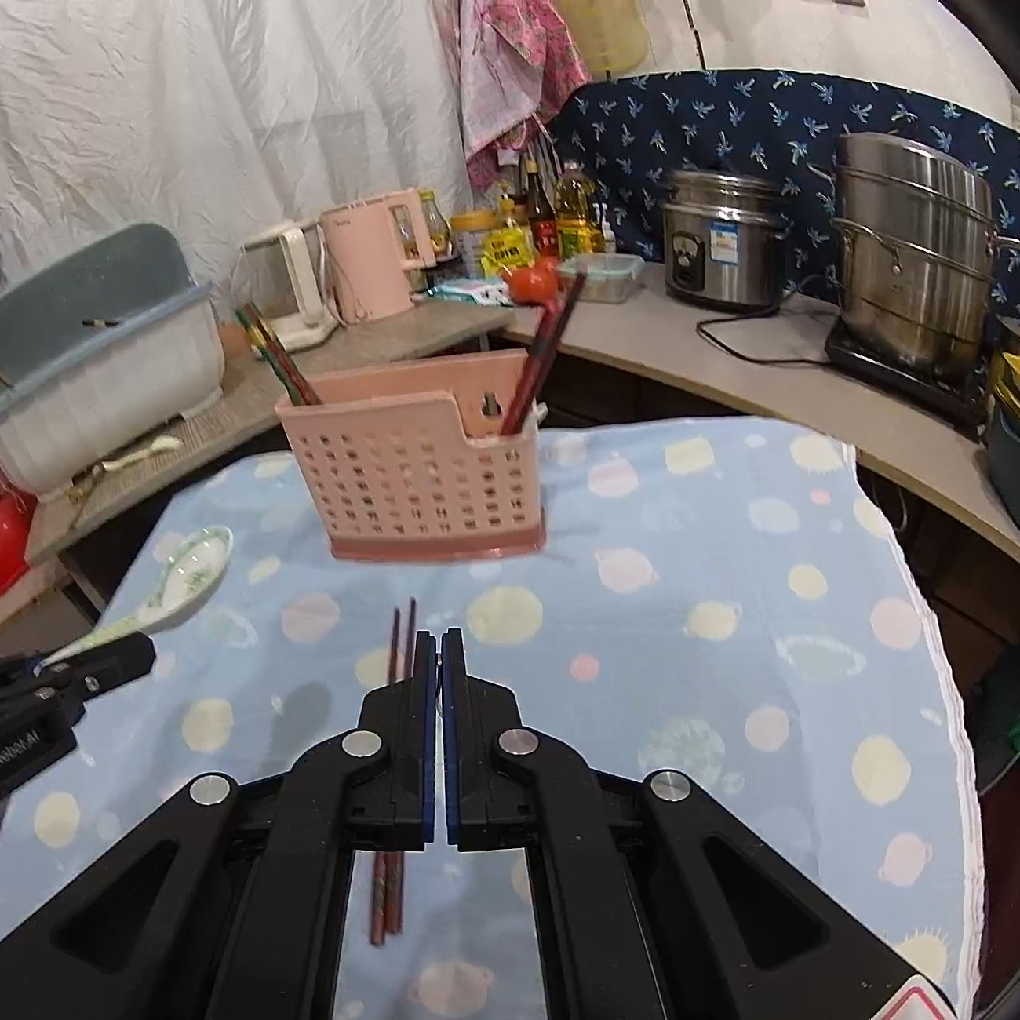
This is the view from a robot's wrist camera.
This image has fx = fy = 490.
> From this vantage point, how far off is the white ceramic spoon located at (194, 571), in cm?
Roughly 21.4 cm
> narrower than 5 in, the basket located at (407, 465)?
No
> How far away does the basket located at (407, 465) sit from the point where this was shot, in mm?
Roughly 349 mm
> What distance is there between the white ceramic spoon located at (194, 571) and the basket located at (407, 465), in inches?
Roughly 7.0 in
